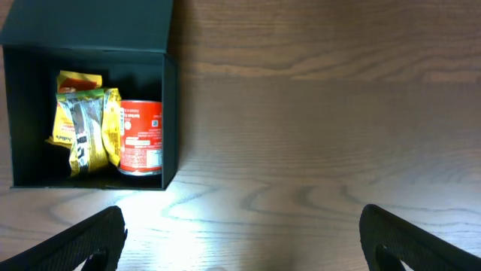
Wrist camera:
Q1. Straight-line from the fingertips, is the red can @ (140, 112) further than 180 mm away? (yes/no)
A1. Yes.

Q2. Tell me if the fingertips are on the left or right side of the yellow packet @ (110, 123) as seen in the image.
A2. right

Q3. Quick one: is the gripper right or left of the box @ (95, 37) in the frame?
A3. right

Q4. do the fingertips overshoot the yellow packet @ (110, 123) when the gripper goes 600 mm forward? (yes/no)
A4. Yes.

